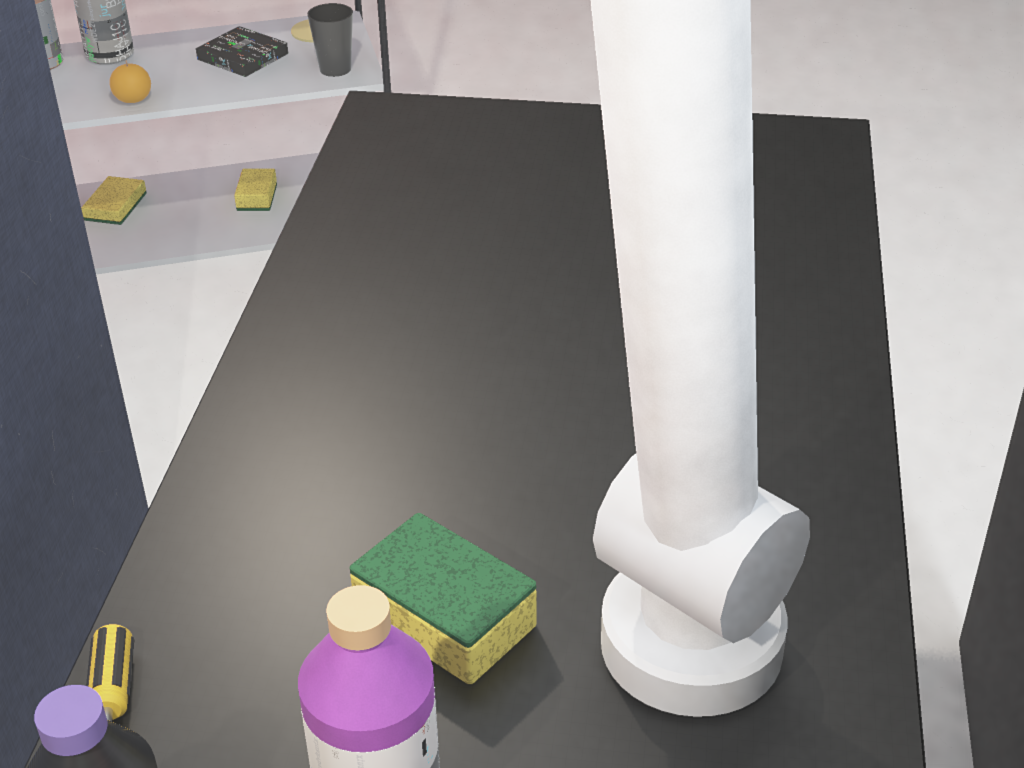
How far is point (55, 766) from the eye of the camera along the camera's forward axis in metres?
0.681

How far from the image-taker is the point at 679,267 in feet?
2.188

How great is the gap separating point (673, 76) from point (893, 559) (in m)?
0.476

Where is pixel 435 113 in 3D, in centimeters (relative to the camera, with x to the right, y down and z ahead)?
(-7.3, -25.9, 144.1)

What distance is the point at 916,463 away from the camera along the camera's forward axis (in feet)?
6.921

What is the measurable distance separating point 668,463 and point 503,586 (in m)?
0.178

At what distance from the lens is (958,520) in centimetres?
201.9

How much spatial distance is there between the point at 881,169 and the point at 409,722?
219.9 centimetres

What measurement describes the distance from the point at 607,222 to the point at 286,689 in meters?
0.551

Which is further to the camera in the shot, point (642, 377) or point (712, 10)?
point (642, 377)

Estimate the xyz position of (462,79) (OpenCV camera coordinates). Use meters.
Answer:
(-0.100, -0.614, 3.033)

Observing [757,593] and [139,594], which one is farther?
[139,594]

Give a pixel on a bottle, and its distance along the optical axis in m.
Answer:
(368, 690), 0.722 m

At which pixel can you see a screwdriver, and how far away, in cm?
(111, 668), 87.5 cm

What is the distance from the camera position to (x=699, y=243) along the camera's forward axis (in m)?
0.657

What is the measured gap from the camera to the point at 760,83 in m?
3.002

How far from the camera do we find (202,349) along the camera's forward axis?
92.08 inches

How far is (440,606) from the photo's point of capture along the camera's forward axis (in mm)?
888

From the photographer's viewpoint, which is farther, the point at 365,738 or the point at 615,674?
the point at 615,674
